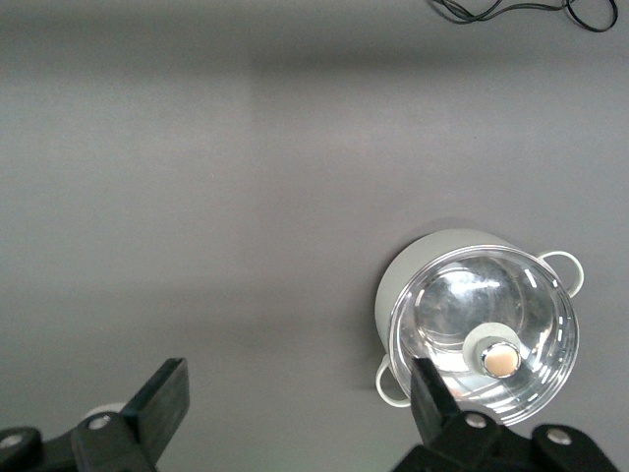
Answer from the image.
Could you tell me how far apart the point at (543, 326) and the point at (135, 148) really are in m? 0.652 m.
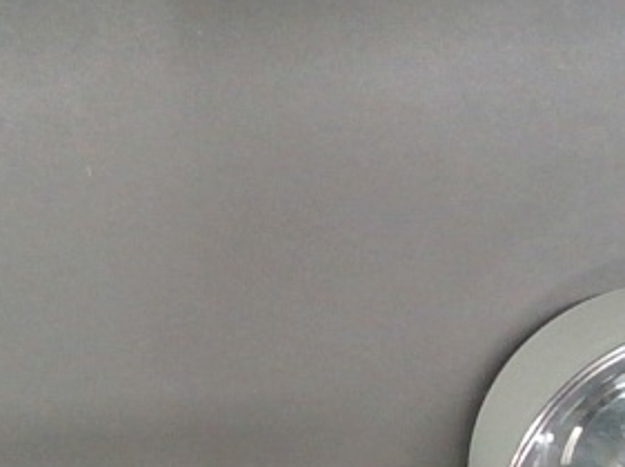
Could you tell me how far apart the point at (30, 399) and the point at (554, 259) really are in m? 0.380 m.
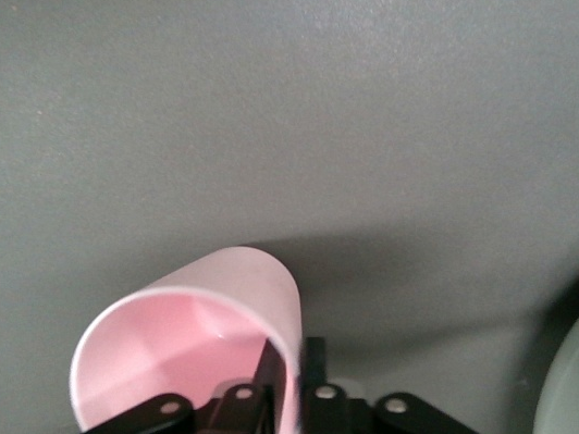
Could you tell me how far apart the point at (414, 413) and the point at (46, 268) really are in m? 0.198 m.
